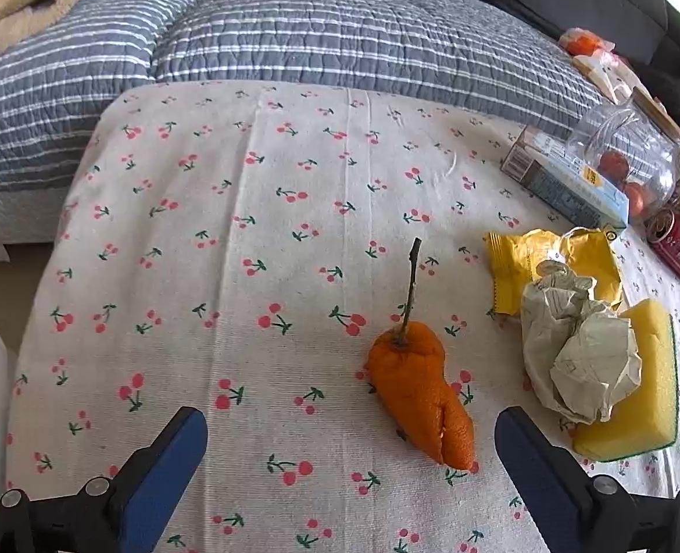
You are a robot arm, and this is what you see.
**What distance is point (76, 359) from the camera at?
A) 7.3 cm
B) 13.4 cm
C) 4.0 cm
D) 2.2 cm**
B

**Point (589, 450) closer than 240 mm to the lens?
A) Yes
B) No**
A

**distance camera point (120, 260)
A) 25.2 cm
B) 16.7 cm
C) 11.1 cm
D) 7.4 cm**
B

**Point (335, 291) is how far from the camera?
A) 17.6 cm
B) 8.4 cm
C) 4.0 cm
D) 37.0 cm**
A

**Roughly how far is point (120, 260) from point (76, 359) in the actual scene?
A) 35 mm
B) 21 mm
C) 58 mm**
C

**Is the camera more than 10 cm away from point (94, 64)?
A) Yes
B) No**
A

